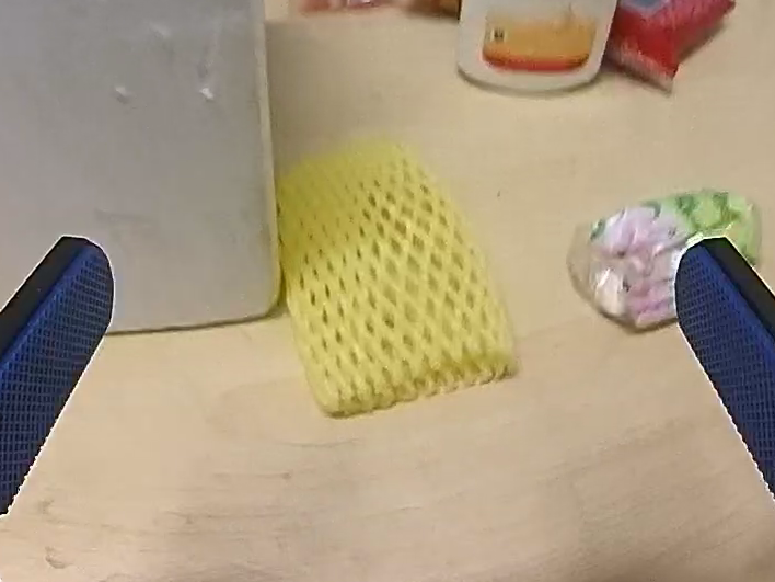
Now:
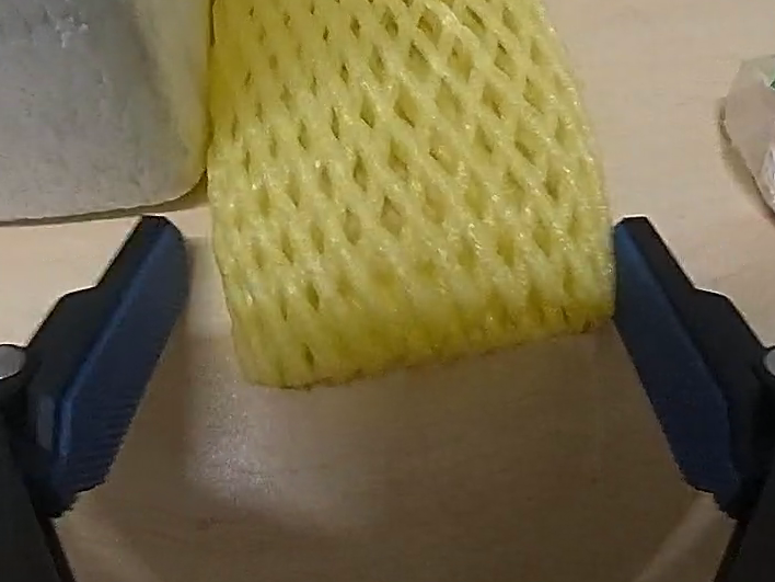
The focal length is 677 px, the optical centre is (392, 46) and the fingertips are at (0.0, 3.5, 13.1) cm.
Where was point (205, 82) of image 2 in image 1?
[280, 257]
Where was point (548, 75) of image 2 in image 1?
[465, 248]
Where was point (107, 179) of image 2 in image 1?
[229, 304]
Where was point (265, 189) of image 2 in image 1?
[324, 311]
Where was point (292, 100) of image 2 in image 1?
[333, 269]
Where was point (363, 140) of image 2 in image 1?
[372, 286]
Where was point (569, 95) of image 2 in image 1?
[478, 257]
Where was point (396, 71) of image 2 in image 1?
[385, 252]
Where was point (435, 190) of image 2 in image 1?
[410, 307]
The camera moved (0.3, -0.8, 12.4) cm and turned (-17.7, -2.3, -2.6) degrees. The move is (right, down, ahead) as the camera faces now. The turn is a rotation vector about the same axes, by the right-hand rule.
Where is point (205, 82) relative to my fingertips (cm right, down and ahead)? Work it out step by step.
Match in image 1: (280, 257)
Lens distortion: small
Without the rotation = (280, 257) rotated by (17.7, 2.3, 2.6) degrees = (308, 37)
Parallax in x = 308 - 205 = 103 px
Pixels from centre = 308 - 392 = -84 px
Depth = (focal length * move right - pixels from centre * move ahead) / parallax = (677 * 0.3 - (-84) * 12.4) / 103 = (203.1 - (-1041.6)) / 103 = 1244.7 / 103 = 12.1 cm
Right of the camera = (x - centre x) * depth / focal length = (205 - 392) * 12.1 / 677 = -3.3 cm
Down from the camera = (y - centre y) * depth / focal length = (82 - 46) * 12.1 / 677 = 0.6 cm
From the fingertips = (right, down, depth) - fingertips = (-3.3, 0.6, 12.1) - (0.0, 3.5, 13.1) = (-3.3, -2.9, -1.0) cm
If I closed now, would that point be between the fingertips? no
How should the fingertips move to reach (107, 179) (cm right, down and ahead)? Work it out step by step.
Match in image 1: (229, 304)
Lens distortion: large, but it has little effect on this depth
Without the rotation = (229, 304) rotated by (17.7, 2.3, 2.6) degrees = (261, 76)
Parallax in x = 261 - 107 = 154 px
Pixels from centre = 261 - 392 = -131 px
Depth = (focal length * move right - pixels from centre * move ahead) / parallax = (677 * 0.3 - (-131) * 12.4) / 154 = (203.1 - (-1624.4)) / 154 = 1827.5 / 154 = 11.9 cm
Right of the camera ≈ -5.4 cm
Down from the camera ≈ 2.5 cm
From the fingertips = (right, down, depth) - fingertips = (-5.4, 2.5, 11.9) - (0.0, 3.5, 13.1) = (-5.4, -1.0, -1.2) cm
If I closed now, would that point be between the fingertips? no
